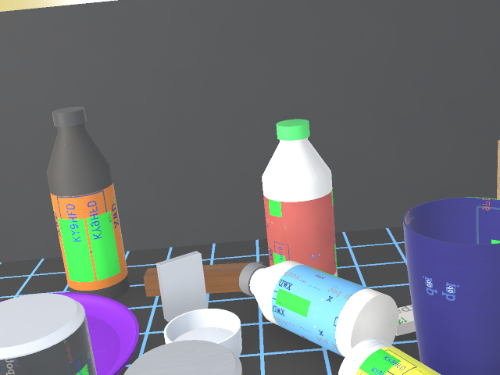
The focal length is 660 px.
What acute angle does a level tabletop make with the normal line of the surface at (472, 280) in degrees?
4 degrees

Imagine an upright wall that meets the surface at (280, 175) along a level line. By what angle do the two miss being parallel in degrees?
31 degrees

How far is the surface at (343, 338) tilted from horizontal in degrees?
85 degrees

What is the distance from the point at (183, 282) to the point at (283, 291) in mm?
108 millimeters

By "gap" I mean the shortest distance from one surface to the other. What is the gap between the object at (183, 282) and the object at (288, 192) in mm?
68 millimeters

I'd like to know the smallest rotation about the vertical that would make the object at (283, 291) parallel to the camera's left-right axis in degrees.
50 degrees

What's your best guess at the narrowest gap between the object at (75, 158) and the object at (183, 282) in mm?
75 millimeters

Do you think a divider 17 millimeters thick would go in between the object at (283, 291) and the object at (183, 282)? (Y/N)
Y

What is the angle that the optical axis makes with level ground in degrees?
17 degrees

